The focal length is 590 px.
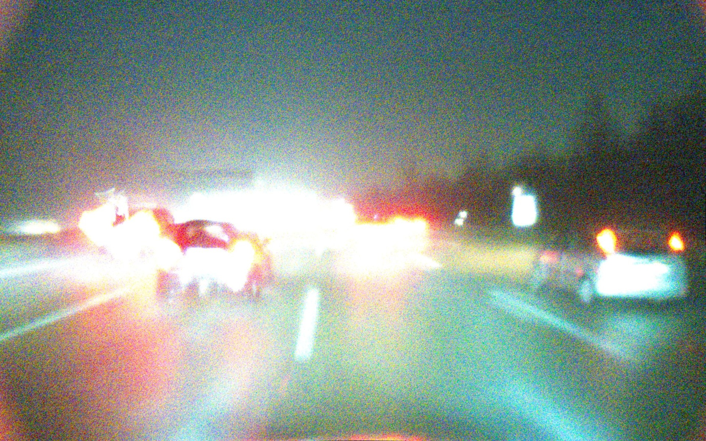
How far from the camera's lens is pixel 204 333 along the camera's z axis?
7.81 meters

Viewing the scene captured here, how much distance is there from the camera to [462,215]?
68600mm

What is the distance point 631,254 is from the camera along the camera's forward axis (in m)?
9.12

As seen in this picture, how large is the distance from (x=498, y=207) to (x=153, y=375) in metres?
44.9

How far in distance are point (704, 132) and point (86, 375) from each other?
37423 mm

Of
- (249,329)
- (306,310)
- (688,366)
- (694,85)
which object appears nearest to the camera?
(688,366)

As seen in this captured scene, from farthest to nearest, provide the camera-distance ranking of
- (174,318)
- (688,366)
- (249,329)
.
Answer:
(174,318) > (249,329) > (688,366)

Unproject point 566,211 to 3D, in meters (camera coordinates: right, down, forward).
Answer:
(16.54, -0.45, 47.36)

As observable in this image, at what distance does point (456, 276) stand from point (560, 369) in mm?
8803

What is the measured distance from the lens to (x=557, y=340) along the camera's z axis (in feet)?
24.9

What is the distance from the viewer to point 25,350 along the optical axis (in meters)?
6.62

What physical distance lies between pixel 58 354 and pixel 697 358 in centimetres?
709

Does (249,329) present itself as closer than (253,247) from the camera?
Yes

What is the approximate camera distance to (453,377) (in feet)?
18.8

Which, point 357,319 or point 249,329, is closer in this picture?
point 249,329

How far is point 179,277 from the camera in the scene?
8.57 meters

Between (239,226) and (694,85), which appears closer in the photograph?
(239,226)

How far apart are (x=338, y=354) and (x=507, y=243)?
143 feet

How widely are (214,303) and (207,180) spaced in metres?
40.7

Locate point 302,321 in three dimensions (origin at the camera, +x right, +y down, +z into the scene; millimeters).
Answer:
(-825, 1446, 8651)

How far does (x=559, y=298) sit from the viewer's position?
11.3 meters

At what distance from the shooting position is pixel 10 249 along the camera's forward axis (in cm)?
1670

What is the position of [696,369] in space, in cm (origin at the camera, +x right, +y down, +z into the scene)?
(350, 151, 614)
